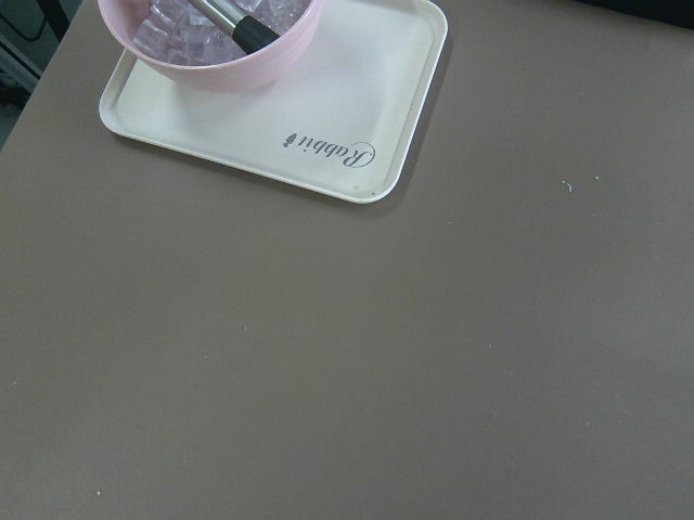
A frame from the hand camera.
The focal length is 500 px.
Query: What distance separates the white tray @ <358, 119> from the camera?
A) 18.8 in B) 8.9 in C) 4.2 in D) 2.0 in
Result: A)
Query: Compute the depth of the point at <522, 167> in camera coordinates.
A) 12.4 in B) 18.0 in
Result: B)
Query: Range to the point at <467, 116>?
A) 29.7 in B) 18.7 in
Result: B)
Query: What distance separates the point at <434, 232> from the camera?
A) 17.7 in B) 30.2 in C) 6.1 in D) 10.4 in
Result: A)
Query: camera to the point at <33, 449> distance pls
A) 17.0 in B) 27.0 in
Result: A)
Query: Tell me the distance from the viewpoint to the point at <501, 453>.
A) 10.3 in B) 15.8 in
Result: B)
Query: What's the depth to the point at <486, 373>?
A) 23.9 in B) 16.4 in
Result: B)
